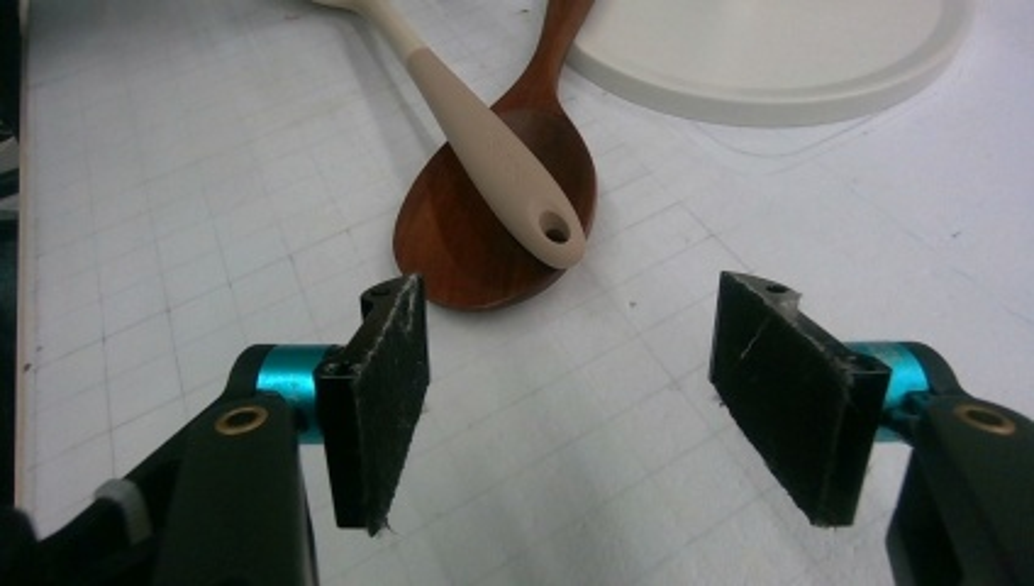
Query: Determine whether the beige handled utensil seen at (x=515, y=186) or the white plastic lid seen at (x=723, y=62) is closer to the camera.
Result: The beige handled utensil.
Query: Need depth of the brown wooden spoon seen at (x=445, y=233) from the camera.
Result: Approximately 7.6 inches.
